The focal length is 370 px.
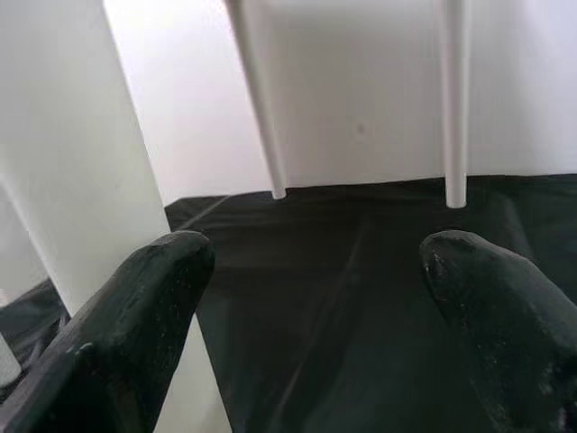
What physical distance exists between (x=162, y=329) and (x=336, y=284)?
1.141ft

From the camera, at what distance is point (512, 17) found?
17.78 inches

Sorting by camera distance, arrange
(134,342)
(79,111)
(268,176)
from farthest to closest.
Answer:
(268,176) → (79,111) → (134,342)

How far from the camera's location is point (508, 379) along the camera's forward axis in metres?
0.066

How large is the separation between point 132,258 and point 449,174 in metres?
0.540

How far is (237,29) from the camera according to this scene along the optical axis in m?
0.567

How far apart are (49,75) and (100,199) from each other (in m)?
0.028

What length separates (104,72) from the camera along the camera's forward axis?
8.7 centimetres

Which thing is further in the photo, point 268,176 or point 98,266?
point 268,176

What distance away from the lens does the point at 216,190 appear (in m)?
0.770

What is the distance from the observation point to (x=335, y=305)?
14.34 inches

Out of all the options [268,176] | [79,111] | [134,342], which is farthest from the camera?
[268,176]

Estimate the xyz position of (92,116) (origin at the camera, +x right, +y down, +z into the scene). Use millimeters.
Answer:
(-46, -22, 86)

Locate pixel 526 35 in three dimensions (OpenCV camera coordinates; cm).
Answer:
(29.9, -21.8, 45.8)

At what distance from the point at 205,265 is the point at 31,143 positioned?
0.151 feet

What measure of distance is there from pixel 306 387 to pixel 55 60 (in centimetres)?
26.0

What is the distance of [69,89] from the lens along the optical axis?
0.267 feet

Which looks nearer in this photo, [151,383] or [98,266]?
[151,383]

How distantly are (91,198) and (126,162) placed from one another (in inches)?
0.50

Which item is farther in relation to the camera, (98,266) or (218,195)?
(218,195)

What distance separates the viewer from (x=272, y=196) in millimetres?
734

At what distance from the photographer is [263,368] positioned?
29.3 centimetres

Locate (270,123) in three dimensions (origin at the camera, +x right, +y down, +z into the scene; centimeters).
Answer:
(-3.2, -15.2, 64.4)
